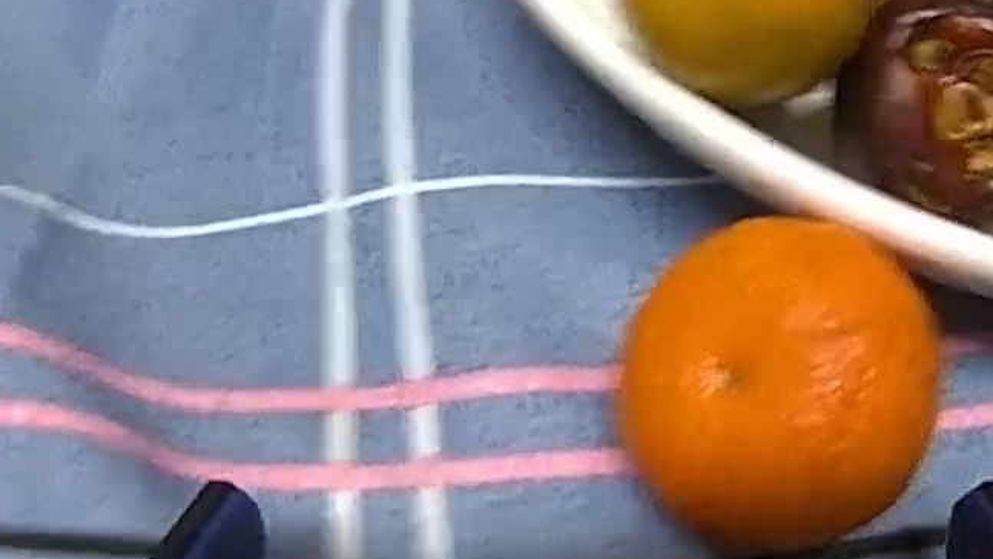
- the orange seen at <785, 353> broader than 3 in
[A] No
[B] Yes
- [A] No
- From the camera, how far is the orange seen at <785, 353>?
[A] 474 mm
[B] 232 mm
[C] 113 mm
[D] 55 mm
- [C] 113 mm
